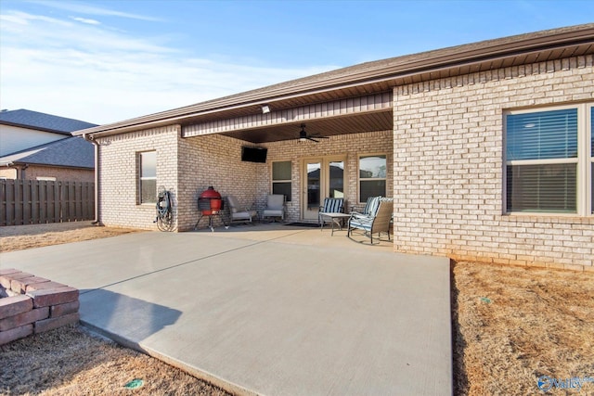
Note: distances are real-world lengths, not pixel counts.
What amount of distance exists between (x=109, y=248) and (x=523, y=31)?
9661 mm

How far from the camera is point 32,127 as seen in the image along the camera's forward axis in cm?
1527

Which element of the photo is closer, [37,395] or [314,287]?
[37,395]

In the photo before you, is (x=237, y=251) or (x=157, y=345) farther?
(x=237, y=251)

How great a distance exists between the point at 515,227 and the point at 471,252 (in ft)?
2.18

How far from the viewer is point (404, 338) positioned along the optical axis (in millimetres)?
2004

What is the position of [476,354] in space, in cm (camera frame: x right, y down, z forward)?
(114, 100, 181)

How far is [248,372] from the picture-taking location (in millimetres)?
1616

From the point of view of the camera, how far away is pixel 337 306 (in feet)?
8.48

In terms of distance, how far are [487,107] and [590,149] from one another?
1356mm

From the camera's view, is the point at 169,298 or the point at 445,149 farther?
the point at 445,149

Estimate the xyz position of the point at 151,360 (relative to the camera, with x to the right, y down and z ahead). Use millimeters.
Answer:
(-922, 1031, 1814)

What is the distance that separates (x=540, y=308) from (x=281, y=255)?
318cm

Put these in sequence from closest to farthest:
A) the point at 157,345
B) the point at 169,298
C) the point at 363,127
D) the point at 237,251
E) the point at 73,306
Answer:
the point at 157,345 → the point at 73,306 → the point at 169,298 → the point at 237,251 → the point at 363,127

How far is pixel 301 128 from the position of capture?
7820 millimetres

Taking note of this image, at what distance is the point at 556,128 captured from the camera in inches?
154

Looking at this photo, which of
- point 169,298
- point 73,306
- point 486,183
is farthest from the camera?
point 486,183

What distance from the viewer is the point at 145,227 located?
7.88 m

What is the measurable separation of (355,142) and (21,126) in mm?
17344

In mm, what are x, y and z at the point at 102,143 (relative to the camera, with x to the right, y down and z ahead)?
(-5858, -1650, 8609)

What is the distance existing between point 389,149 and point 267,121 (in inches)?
151

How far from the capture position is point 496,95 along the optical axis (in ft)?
13.3

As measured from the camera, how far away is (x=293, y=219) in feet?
31.7
